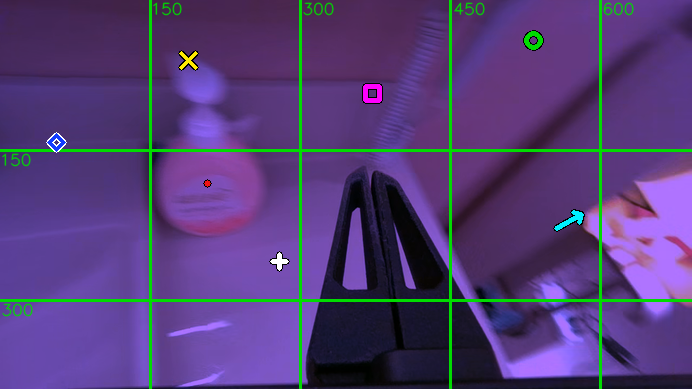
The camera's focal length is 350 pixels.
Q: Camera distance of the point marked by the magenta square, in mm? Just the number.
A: 468
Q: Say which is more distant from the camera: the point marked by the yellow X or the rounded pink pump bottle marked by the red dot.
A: rounded pink pump bottle marked by the red dot
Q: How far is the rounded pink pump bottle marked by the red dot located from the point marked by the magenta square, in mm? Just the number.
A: 247
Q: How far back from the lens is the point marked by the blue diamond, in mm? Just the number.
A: 372
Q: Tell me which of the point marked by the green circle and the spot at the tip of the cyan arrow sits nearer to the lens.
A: point marked by the green circle
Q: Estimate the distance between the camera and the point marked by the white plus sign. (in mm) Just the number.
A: 428
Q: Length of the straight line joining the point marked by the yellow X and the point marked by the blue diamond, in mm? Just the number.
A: 216
